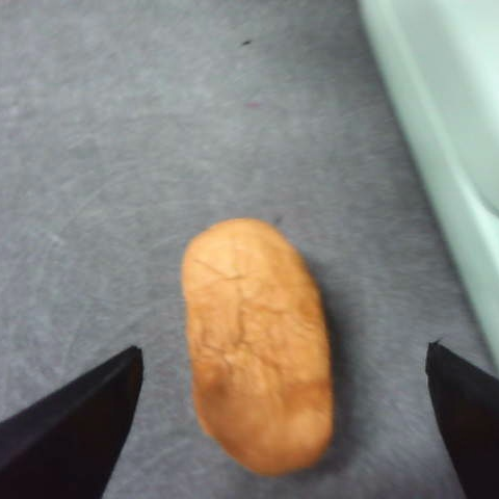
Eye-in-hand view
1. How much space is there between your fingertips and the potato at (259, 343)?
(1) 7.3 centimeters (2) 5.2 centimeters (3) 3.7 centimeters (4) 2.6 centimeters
3
